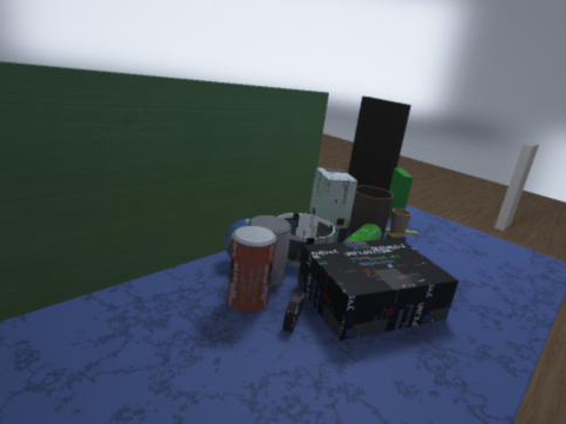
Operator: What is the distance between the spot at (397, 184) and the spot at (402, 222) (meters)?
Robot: Around 0.175 metres.
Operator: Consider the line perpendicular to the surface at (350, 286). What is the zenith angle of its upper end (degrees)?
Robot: Around 1°.
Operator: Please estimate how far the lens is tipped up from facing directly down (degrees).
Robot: Around 69°.
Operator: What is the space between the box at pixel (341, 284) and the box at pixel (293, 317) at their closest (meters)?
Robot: Around 0.024 metres.
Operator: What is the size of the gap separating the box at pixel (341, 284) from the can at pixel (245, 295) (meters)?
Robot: Around 0.068 metres.
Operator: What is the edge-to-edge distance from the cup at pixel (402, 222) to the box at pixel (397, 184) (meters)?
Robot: Around 0.092 metres.
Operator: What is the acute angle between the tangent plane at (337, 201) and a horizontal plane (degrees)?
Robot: Around 90°.
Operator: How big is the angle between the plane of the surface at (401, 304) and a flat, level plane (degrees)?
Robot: Around 90°.
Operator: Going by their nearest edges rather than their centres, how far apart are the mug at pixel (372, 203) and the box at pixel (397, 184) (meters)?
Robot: Around 0.093 metres.
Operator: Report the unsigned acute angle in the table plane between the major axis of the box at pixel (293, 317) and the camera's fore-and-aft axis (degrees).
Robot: Around 13°.
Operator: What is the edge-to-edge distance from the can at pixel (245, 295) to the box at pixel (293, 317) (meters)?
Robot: Around 0.039 metres.
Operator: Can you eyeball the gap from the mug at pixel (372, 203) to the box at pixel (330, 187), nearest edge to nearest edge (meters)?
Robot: Around 0.029 metres.
